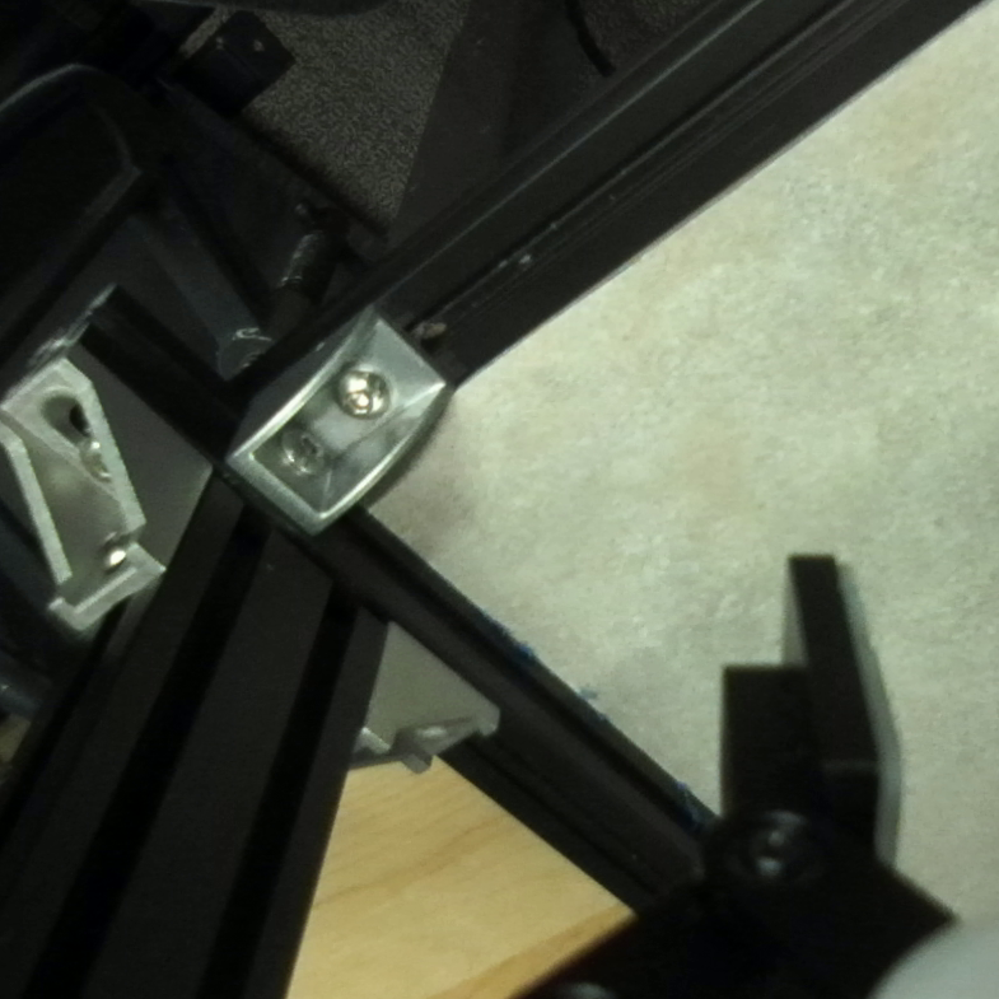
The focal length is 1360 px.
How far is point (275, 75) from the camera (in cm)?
108.8
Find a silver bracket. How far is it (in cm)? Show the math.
Location: (340, 414)
Opposite edges: (262, 493), (413, 348)
Size in the image = sqrt((413 - 262)**2 + (493 - 348)**2) = 209 px
Physical size ~ 3.4 cm
Depth = focal length * physical size / size in the image = 1360 * 3.4 / 209 = 22.1 cm
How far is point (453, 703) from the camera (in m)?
0.241
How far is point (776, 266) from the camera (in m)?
0.218
